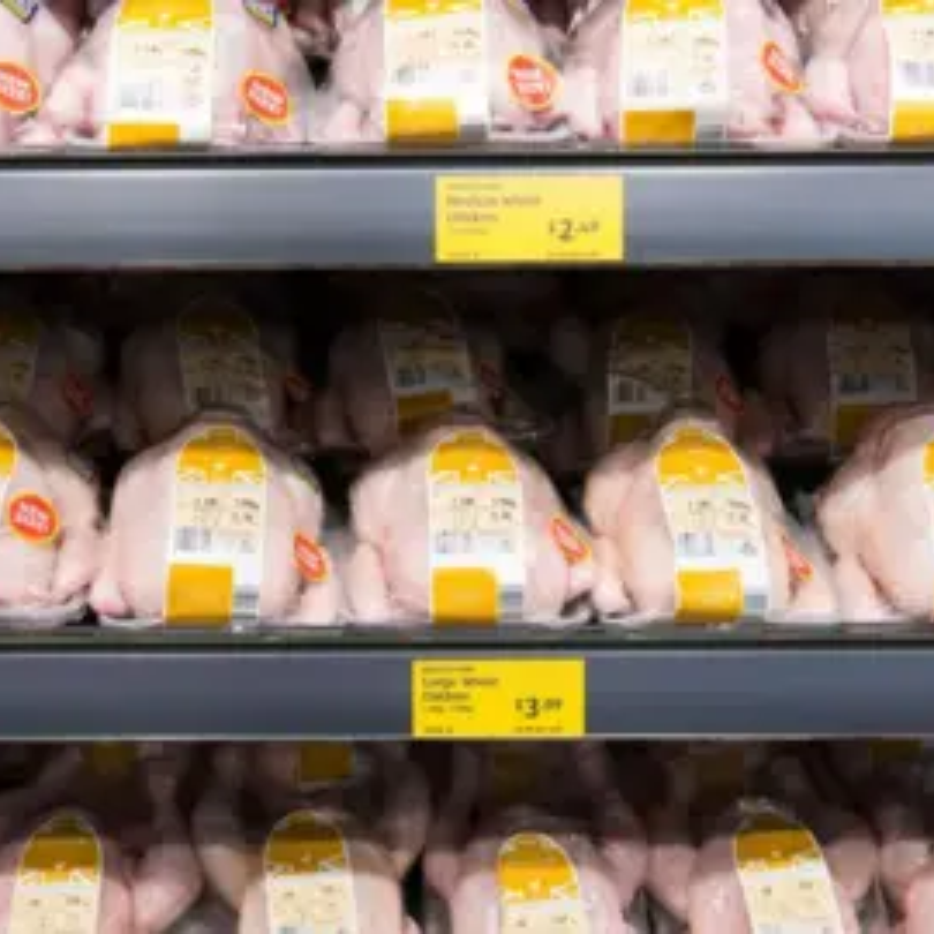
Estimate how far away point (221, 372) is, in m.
1.582
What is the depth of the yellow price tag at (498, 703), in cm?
128.6
